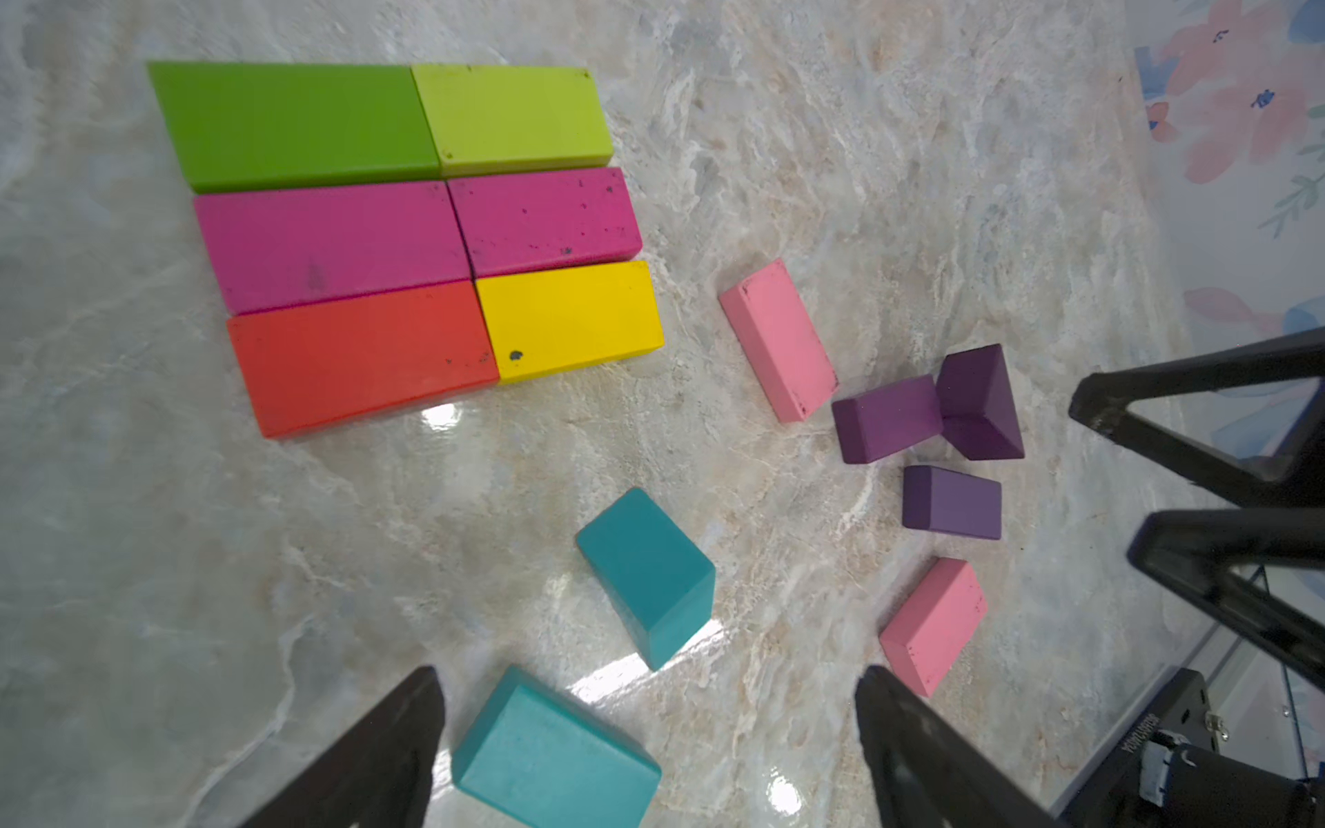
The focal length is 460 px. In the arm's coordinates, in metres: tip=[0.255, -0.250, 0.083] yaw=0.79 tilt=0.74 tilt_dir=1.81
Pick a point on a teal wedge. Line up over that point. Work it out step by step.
Teal wedge: pixel (646, 574)
Going straight down, the gripper lands at: (562, 606)
Error right in the image ~ 0.022 m
Error up in the image ~ 0.011 m
Image right, in the arm's axes = (cos(yaw), sin(yaw)) = (cos(0.79), sin(0.79)) = (0.704, 0.710)
Image up, in the arm's axes = (-sin(yaw), cos(yaw)) = (-0.710, 0.704)
Move = error right * image right + error up * image up = 0.022 * (0.704, 0.710) + 0.011 * (-0.710, 0.704) = (0.008, 0.023) m
New position = tip + move = (0.255, -0.250) + (0.008, 0.023) = (0.263, -0.227) m
Length of the move = sqrt(0.008**2 + 0.023**2) = 0.024 m
Lined up already (within 0.02 m)? 0.024 >= 0.02, so no
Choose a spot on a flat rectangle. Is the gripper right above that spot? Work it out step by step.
Flat rectangle: pixel (430, 237)
Going straight down, the gripper lands at: (562, 606)
Error right in the image ~ -0.048 m
Error up in the image ~ 0.106 m
Image right, in the arm's axes = (cos(yaw), sin(yaw)) = (cos(0.79), sin(0.79)) = (0.704, 0.710)
Image up, in the arm's axes = (-sin(yaw), cos(yaw)) = (-0.710, 0.704)
Move = error right * image right + error up * image up = -0.048 * (0.704, 0.710) + 0.106 * (-0.710, 0.704) = (-0.109, 0.041) m
New position = tip + move = (0.255, -0.250) + (-0.109, 0.041) = (0.146, -0.209) m
Length of the move = sqrt((-0.109)**2 + 0.041**2) = 0.116 m
Lined up (within 0.02 m)? 0.116 >= 0.02, so no
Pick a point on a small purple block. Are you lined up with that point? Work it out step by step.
Small purple block: pixel (949, 501)
Going straight down, the gripper lands at: (562, 606)
Error right in the image ~ 0.190 m
Error up in the image ~ 0.031 m
Image right, in the arm's axes = (cos(yaw), sin(yaw)) = (cos(0.79), sin(0.79)) = (0.704, 0.710)
Image up, in the arm's axes = (-sin(yaw), cos(yaw)) = (-0.710, 0.704)
Move = error right * image right + error up * image up = 0.190 * (0.704, 0.710) + 0.031 * (-0.710, 0.704) = (0.112, 0.157) m
New position = tip + move = (0.255, -0.250) + (0.112, 0.157) = (0.367, -0.093) m
Length of the move = sqrt(0.112**2 + 0.157**2) = 0.193 m
Lined up (within 0.02 m)? 0.193 >= 0.02, so no
